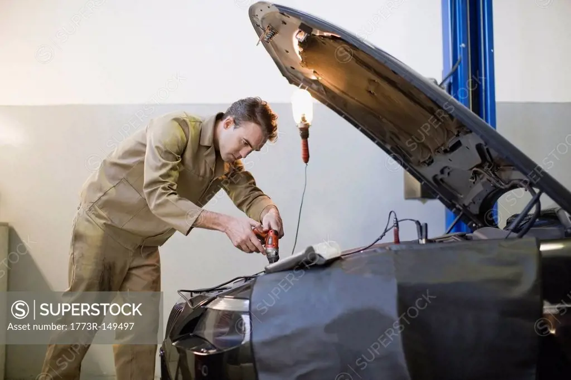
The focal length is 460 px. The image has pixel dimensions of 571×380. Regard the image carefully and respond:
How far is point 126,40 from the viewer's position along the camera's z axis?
10.9 ft

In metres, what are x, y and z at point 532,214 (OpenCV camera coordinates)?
(0.80, 0.08, 1.48)

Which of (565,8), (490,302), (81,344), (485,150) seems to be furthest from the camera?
(565,8)

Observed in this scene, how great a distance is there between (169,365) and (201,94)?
2317 millimetres

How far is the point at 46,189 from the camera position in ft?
10.4

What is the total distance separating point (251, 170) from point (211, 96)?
0.61 metres

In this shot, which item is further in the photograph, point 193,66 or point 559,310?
point 193,66

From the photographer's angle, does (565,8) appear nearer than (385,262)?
No

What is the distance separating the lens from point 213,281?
3.15 metres

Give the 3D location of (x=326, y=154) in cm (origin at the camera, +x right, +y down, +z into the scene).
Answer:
(29, -25, 323)

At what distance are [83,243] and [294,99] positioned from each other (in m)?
1.58

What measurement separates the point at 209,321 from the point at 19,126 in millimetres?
2761

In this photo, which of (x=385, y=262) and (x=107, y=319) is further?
(x=107, y=319)

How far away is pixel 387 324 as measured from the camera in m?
1.00

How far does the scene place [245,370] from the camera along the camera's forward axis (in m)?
1.05

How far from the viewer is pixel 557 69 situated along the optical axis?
3.38 m

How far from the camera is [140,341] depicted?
2.17 meters

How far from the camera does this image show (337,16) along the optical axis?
3.35m

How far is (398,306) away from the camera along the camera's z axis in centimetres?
100

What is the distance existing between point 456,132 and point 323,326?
2.39 feet

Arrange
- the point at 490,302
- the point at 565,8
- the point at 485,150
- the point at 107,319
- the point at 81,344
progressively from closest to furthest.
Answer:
1. the point at 490,302
2. the point at 485,150
3. the point at 81,344
4. the point at 107,319
5. the point at 565,8

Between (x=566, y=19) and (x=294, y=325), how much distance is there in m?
3.53

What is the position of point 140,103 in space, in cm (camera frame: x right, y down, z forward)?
(-104, -62, 326)
